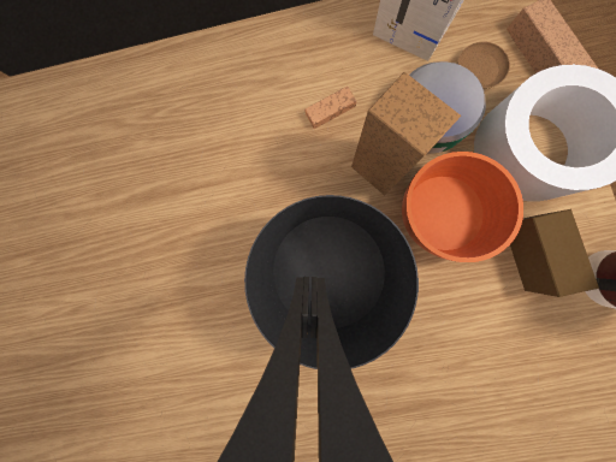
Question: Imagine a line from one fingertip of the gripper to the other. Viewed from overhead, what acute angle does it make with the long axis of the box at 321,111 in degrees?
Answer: 29°.

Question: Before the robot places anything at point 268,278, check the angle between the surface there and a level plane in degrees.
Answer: 88°.

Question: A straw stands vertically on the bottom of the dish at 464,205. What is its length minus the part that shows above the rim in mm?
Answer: 38 millimetres.

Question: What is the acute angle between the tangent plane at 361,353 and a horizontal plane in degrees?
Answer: 90°.

